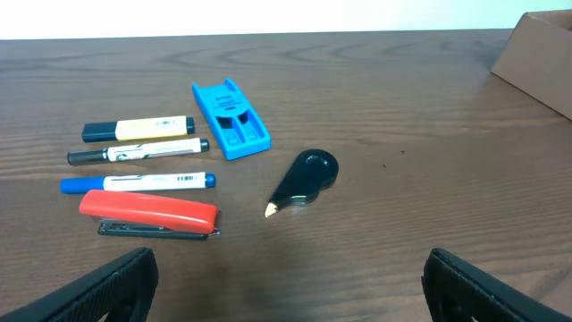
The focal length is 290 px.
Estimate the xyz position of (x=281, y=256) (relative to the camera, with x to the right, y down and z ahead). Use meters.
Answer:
(-0.006, 0.079, 0.243)

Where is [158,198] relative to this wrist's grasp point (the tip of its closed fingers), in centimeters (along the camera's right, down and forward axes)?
(-10.6, -0.4, 14.3)

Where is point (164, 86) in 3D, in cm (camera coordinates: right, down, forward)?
(-17.9, -10.9, 41.7)

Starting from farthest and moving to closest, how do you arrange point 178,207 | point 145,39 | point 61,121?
point 145,39
point 61,121
point 178,207

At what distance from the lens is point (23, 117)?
0.346 metres

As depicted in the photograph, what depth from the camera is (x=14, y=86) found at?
1.286ft

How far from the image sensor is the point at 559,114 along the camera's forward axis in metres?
0.431

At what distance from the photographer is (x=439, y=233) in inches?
10.58

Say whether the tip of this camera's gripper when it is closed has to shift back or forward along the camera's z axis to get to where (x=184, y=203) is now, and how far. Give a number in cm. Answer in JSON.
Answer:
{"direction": "forward", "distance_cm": 14.3}

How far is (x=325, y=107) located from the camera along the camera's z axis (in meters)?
0.402

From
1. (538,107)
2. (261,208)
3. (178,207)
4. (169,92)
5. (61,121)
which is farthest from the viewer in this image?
(538,107)

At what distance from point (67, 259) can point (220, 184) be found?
13.6cm

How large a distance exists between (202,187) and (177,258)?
7.1 cm

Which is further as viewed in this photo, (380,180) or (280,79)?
(280,79)

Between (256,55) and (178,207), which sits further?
(256,55)

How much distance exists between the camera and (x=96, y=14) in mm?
498

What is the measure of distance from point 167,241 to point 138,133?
14.1 centimetres

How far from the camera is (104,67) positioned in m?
0.442

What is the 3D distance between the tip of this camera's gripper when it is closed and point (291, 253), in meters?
0.156

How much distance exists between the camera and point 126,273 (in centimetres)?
7.9

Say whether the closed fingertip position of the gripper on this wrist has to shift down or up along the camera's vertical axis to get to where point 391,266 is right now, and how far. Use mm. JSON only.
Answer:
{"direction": "down", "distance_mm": 54}

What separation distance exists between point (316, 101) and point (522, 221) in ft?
0.892

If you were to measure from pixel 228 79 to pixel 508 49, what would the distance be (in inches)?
17.80

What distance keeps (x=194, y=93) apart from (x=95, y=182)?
164mm

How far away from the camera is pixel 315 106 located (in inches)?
15.84

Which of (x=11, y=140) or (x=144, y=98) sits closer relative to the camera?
(x=11, y=140)

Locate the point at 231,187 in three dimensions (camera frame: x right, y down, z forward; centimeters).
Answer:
(-5.7, 2.6, 29.2)
